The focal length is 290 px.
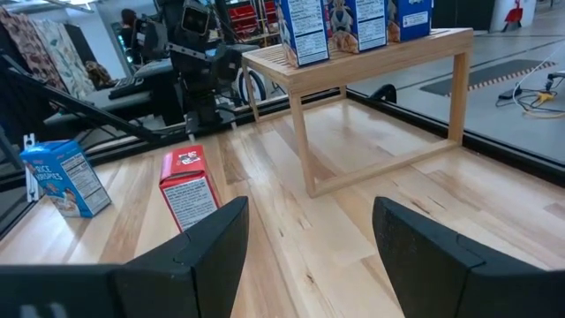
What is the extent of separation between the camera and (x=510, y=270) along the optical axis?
0.182ft

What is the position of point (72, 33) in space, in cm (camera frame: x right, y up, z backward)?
(-272.2, 164.4, -360.6)

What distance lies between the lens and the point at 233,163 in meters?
0.541

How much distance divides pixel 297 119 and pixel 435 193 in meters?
0.195

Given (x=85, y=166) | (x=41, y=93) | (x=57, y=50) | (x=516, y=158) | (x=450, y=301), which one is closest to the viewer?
(x=450, y=301)

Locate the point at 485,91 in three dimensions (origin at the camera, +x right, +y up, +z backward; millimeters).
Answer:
(2084, 719, -2904)

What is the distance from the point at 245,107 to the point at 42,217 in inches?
19.44

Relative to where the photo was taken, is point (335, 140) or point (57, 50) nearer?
point (335, 140)

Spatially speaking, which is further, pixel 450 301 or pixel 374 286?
pixel 374 286

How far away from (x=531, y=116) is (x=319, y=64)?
9.013 ft

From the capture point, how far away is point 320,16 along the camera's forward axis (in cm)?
33.6

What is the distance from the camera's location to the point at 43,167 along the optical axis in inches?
17.31

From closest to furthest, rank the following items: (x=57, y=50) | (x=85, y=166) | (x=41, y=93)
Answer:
(x=85, y=166) < (x=41, y=93) < (x=57, y=50)

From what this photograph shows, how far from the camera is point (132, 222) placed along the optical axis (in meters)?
0.439

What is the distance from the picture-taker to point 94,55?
12.651 ft

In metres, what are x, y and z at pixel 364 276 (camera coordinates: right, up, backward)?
(0.074, -0.108, -0.264)

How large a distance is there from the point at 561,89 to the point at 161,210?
3626 millimetres

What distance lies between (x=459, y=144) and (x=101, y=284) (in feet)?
1.680

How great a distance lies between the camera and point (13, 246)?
445 mm

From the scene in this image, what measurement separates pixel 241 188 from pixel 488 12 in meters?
5.521

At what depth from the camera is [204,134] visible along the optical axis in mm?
728

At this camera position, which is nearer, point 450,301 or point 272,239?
point 450,301

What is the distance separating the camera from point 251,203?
400mm
